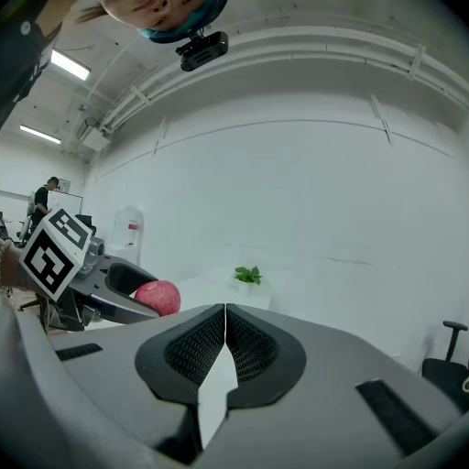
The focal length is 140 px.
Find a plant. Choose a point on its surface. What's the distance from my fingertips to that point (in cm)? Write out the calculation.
Where the fingertips would meet: at (222, 298), depth ≈ 10.7 cm
Plant: at (246, 276), depth ≈ 84.1 cm
Forward = object depth - fingertip depth = 84.1 - 10.7 = 73.4 cm
Right of the fingertips ≈ 10.5 cm
Down from the fingertips ≈ 21.2 cm
Total distance = sqrt(forward^2 + right^2 + down^2) = sqrt(73.4^2 + 10.5^2 + 21.2^2) = 77.1 cm
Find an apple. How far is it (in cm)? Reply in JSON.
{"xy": [161, 295], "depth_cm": 18.0}
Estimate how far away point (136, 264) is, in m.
1.381
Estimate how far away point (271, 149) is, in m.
0.947
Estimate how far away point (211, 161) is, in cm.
114.0
